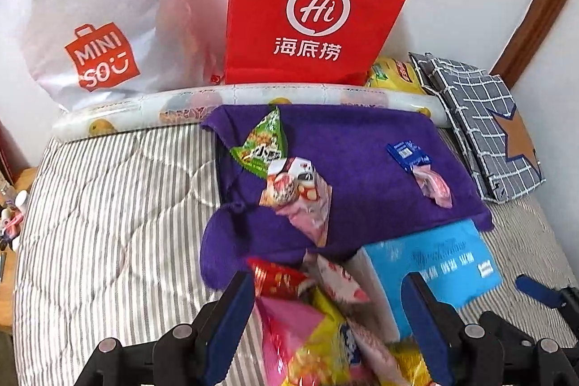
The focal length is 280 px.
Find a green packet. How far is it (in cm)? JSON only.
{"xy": [266, 144], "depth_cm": 28.9}
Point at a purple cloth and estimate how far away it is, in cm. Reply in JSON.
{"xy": [378, 203], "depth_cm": 33.4}
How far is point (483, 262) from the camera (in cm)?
25.9
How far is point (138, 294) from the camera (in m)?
0.203
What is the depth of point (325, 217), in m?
0.275
